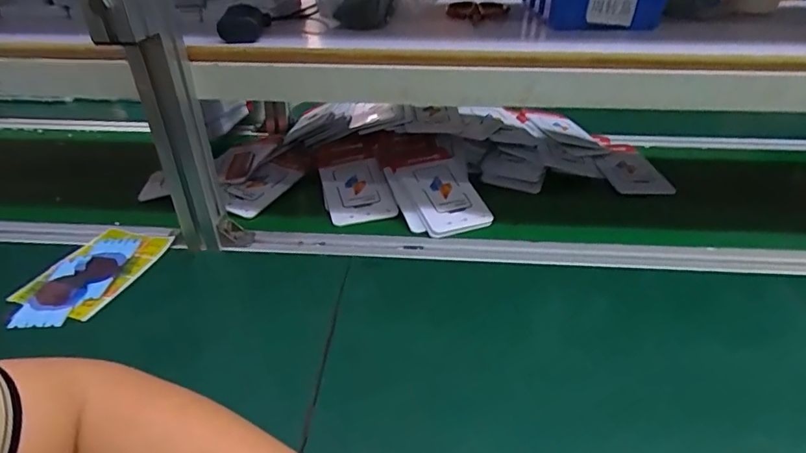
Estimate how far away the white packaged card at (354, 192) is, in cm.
66.9
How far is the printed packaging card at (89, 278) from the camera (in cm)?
53.8
